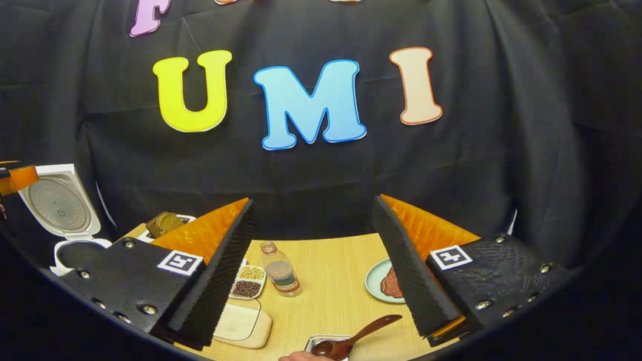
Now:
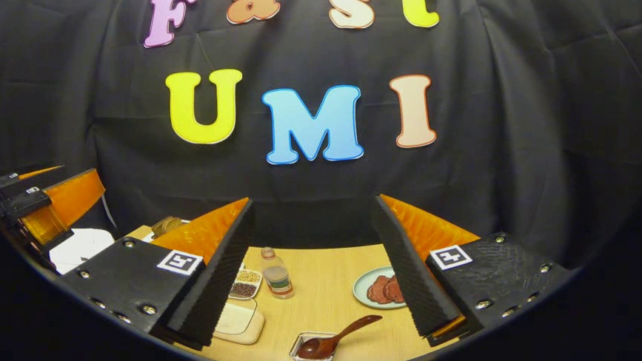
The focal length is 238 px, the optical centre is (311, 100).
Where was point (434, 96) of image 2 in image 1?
[437, 69]
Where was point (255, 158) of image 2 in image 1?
[250, 144]
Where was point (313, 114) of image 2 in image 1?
[310, 92]
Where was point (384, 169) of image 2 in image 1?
[389, 149]
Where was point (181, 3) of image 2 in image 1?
out of view
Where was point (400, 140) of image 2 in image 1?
[405, 117]
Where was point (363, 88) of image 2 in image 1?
[361, 62]
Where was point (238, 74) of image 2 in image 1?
[227, 55]
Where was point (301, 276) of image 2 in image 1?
[307, 271]
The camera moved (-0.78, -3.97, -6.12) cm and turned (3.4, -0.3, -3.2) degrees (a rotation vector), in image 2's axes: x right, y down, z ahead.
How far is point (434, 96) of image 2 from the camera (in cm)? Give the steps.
Match in image 1: (437, 69)
Lens distortion: too large to triangulate
Estimated depth ≈ 90.0 cm
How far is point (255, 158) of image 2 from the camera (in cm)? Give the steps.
Match in image 1: (250, 144)
Lens distortion: too large to triangulate
Estimated depth ≈ 87.6 cm
